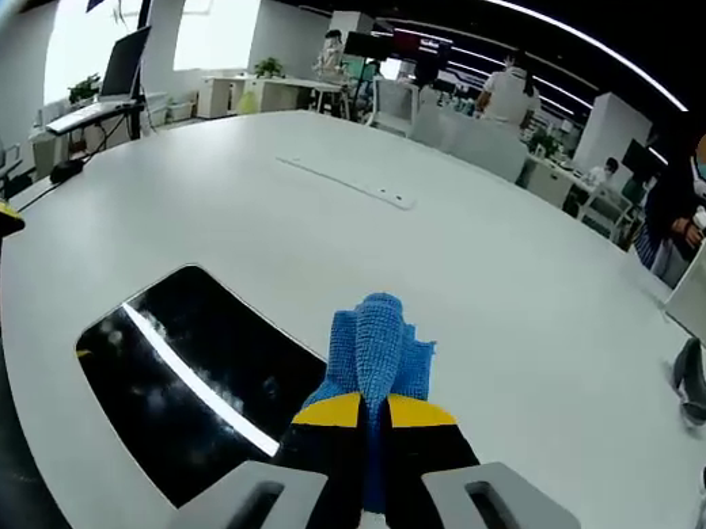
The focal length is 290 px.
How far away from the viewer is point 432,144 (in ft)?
3.27

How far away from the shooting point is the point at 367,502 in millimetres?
78

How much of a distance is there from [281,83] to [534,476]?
4187 millimetres

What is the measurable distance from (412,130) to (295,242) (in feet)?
2.96

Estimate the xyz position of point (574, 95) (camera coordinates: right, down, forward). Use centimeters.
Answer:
(451.7, -350.9, 376.4)

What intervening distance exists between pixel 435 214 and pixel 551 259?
0.25m

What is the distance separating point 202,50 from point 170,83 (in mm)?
792

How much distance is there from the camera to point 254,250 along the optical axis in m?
0.30

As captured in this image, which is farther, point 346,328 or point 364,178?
point 364,178

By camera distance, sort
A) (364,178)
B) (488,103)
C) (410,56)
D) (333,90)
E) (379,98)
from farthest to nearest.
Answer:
1. (333,90)
2. (410,56)
3. (379,98)
4. (488,103)
5. (364,178)

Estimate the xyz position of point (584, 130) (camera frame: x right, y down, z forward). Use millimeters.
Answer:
(4404, -2595, 3693)

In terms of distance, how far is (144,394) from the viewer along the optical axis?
14.7 cm

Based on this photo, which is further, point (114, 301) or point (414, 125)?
point (414, 125)

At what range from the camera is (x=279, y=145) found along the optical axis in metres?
0.64

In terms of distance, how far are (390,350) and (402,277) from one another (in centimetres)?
21.1

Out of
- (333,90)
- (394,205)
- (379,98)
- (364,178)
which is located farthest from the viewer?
(333,90)

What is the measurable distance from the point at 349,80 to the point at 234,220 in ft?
14.04

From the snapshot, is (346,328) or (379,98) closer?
(346,328)

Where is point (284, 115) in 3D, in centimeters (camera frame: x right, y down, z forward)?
(-26.8, -57.7, 98.5)

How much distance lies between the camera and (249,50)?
12.850 ft

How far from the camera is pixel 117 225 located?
0.29 meters

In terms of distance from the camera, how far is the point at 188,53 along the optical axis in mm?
3119

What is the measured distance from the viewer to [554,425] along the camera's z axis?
186mm
